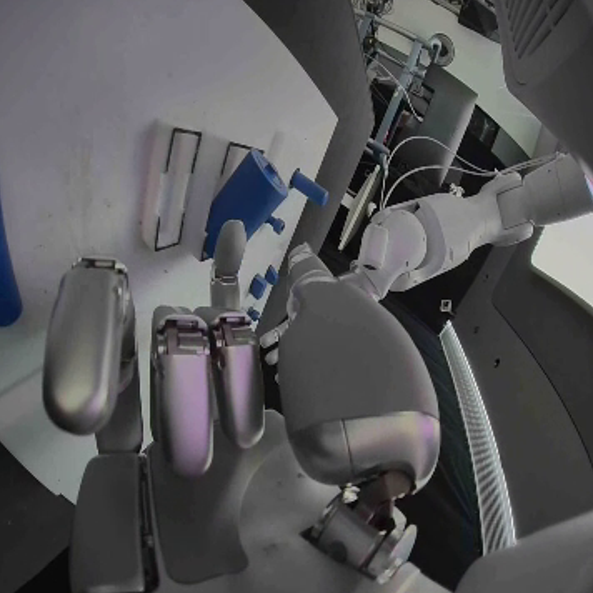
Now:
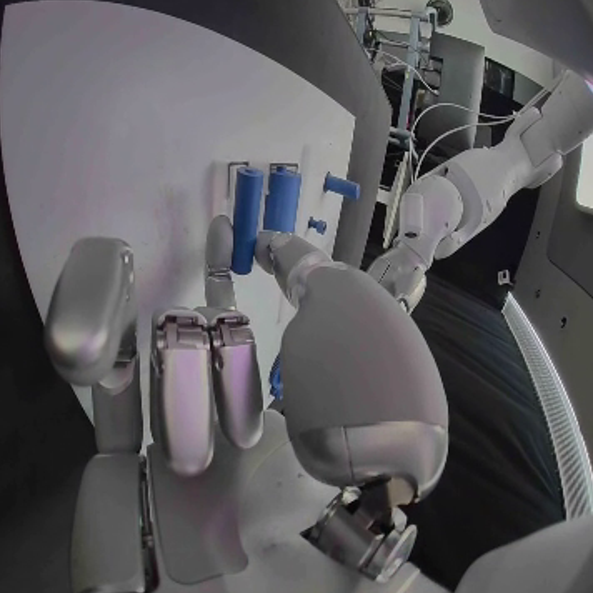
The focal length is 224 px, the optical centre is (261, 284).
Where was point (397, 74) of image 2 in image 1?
[386, 88]
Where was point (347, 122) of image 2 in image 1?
[329, 121]
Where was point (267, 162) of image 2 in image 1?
[226, 139]
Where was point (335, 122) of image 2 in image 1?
[316, 117]
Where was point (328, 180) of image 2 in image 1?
[296, 177]
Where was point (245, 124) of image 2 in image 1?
[208, 85]
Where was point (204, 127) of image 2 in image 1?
[150, 75]
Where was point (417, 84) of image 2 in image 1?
[403, 104]
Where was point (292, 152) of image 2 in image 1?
[261, 135]
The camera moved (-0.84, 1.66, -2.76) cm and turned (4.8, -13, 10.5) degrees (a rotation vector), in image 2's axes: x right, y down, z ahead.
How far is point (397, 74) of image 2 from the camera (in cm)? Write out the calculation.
Same point in image 1: (386, 88)
Lens distortion: too large to triangulate
Depth by eye ≈ 145.9 cm
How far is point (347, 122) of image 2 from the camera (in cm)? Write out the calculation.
Same point in image 1: (329, 121)
Lens distortion: too large to triangulate
Depth by eye ≈ 28.5 cm
